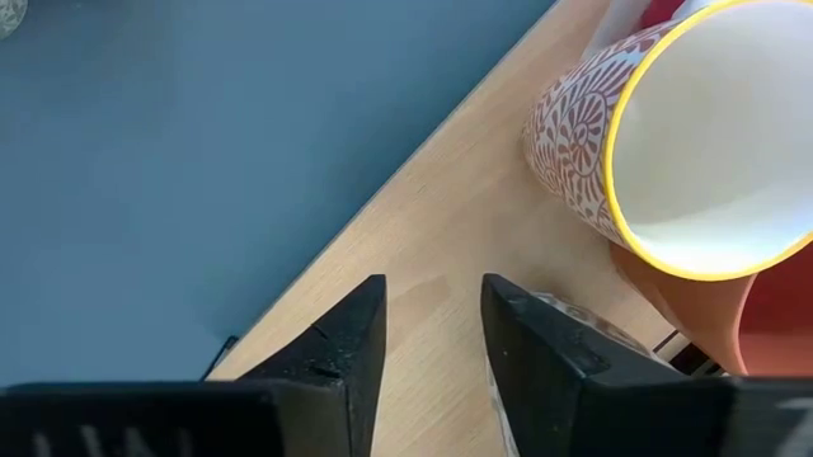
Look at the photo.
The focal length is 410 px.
Under 30 centimetres from my fingertips to the wooden tray at [419, 267]? Answer yes or no.
yes
